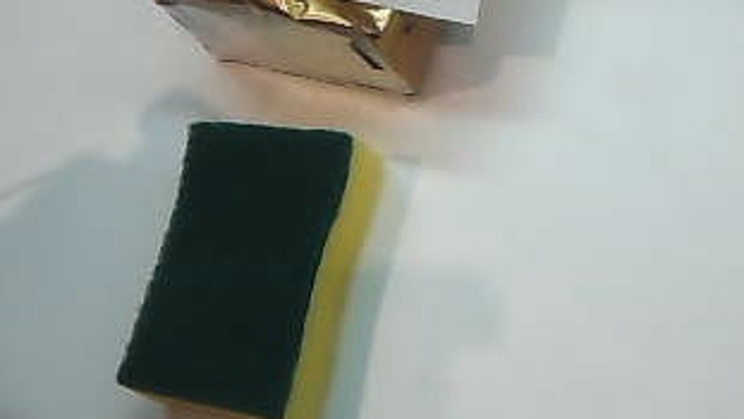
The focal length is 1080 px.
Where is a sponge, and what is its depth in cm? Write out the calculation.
Pixel: (238, 326)
Edge pixels: (216, 408), (286, 130)
Size in pixels = √((286 − 216)² + (408 − 130)²) = 287 px
Actual size ≈ 10.1 cm
Depth = focal length × actual size ÷ size in pixels = 1080 × 10.1 ÷ 287 = 38.0 cm
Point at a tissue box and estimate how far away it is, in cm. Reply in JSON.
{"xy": [302, 32], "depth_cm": 37.6}
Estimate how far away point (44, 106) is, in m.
0.482
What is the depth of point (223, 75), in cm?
44.6
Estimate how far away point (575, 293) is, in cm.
35.9
